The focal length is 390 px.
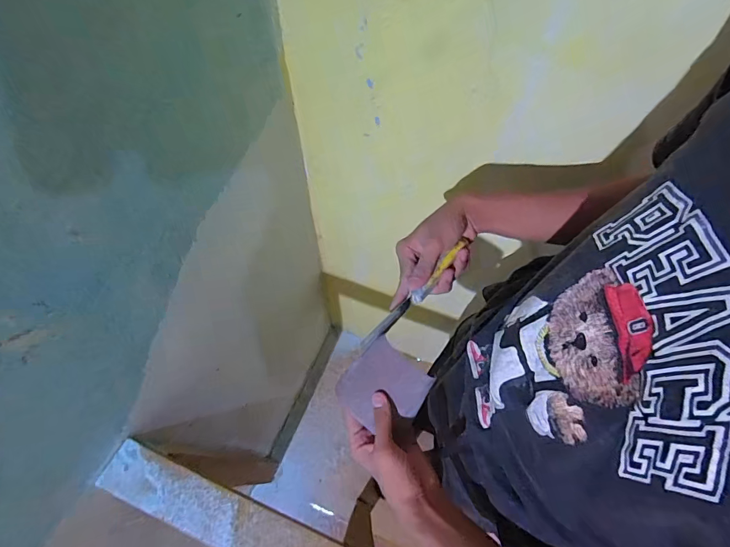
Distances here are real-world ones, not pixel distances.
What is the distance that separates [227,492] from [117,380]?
199 millimetres

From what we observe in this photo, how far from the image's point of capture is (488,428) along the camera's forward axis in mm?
386

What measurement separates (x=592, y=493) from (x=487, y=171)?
1.494 ft

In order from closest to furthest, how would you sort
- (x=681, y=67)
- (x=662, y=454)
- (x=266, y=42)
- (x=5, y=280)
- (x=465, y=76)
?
1. (x=662, y=454)
2. (x=5, y=280)
3. (x=681, y=67)
4. (x=465, y=76)
5. (x=266, y=42)

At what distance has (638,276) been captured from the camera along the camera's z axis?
233 millimetres

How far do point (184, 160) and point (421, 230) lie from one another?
308mm

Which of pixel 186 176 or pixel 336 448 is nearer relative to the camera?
pixel 186 176

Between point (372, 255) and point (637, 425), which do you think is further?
point (372, 255)

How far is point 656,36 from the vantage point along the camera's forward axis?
14.89 inches

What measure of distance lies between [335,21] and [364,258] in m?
0.573

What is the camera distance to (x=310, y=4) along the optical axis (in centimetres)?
47.6

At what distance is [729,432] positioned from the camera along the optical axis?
166mm

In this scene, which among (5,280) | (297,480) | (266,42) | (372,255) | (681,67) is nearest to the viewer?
(5,280)

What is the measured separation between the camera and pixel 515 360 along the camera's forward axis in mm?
341

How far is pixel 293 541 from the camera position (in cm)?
47.8

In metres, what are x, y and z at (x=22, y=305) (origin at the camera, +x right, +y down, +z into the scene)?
(-0.294, 0.027, 0.336)

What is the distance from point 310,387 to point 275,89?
3.520 feet

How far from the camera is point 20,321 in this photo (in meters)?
0.338

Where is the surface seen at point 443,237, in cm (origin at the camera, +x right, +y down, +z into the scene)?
(9.4, -4.2, 46.5)

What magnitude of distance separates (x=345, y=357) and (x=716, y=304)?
52.41 inches

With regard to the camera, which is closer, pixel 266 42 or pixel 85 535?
pixel 266 42

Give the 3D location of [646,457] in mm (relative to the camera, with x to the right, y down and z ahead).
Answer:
(151, 99, 210)

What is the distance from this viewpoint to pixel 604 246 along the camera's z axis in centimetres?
27.0
